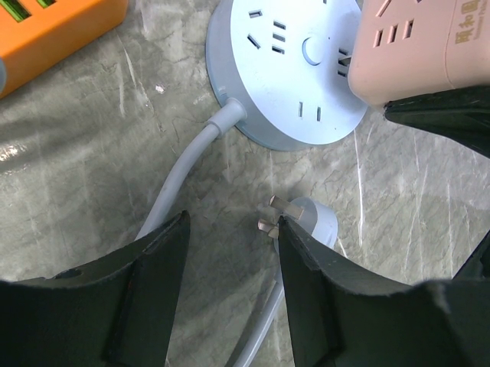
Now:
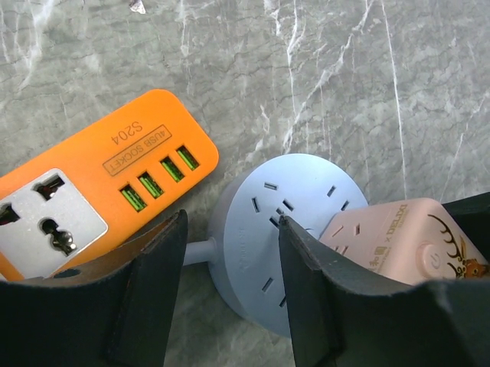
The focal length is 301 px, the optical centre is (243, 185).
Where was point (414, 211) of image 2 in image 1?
moved
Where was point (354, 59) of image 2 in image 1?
out of view
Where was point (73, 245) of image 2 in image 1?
out of view
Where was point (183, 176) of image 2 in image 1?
moved
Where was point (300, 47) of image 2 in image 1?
out of view
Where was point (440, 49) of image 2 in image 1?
out of view
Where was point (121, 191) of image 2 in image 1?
out of view
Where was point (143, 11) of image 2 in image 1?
out of view
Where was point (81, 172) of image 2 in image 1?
out of view
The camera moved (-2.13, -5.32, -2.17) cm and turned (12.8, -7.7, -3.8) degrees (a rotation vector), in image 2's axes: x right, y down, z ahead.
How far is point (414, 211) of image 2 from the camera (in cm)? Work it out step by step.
Match in image 1: it moved, so can't triangulate
Depth by eye ≈ 12.4 cm
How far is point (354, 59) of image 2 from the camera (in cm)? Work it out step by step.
Match in image 1: out of view, so can't triangulate
Depth by eye ≈ 24.3 cm
